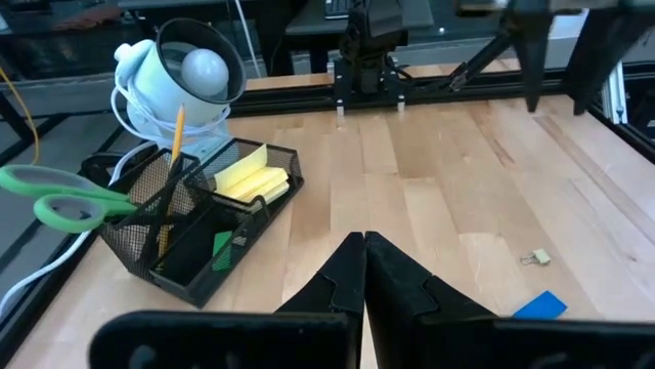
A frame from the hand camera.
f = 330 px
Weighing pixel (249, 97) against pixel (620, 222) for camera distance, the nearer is pixel (620, 222).
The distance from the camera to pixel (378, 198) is 419 mm.
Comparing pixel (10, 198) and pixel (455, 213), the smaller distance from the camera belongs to pixel (455, 213).
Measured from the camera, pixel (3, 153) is 2142 mm away.
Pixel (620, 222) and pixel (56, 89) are 3882 mm apart.
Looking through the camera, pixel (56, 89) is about 2929 mm away.
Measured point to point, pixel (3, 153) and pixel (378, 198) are 2797 mm apart.
